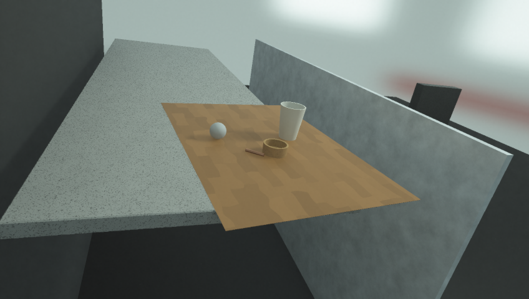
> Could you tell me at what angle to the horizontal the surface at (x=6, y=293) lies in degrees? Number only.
90
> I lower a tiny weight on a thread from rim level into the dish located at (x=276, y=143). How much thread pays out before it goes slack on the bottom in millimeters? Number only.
19
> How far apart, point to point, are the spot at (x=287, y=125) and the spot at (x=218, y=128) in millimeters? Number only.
193
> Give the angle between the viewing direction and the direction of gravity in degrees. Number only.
67
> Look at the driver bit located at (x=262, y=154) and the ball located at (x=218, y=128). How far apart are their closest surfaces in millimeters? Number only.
73
